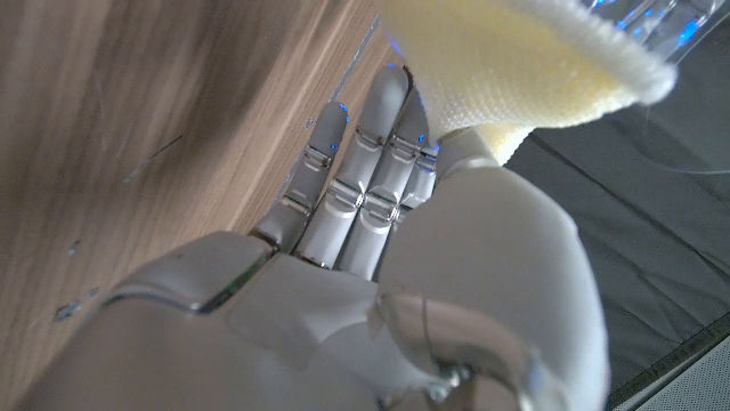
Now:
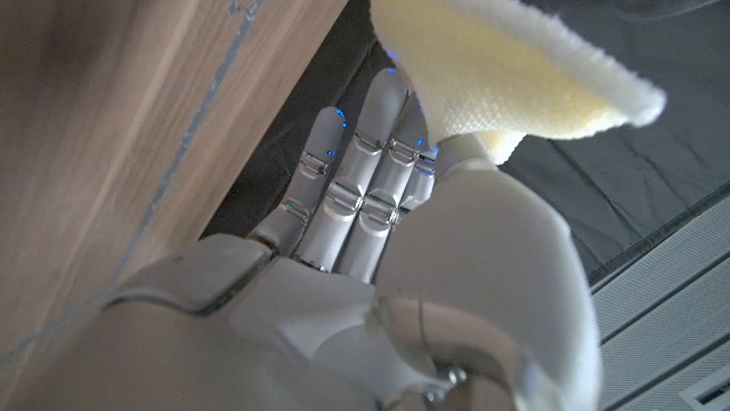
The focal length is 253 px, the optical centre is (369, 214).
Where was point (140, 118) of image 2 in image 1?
[236, 214]
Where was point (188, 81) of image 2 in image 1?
[271, 179]
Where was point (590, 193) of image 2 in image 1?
[668, 242]
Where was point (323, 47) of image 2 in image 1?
hidden
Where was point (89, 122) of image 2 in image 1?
[205, 226]
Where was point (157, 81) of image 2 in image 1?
[251, 186]
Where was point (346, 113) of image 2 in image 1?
hidden
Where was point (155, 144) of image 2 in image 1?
[241, 230]
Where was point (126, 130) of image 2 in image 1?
[225, 225]
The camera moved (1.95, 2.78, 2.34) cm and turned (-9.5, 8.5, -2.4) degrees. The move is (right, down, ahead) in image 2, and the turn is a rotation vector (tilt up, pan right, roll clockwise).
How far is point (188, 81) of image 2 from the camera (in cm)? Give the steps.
Same point in image 1: (271, 179)
Lens distortion: small, but non-square pixels can throw off triangulation
Estimated depth: about 24.7 cm
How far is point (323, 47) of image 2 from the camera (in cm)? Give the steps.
Same point in image 1: hidden, so can't triangulate
Estimated depth: about 48.9 cm
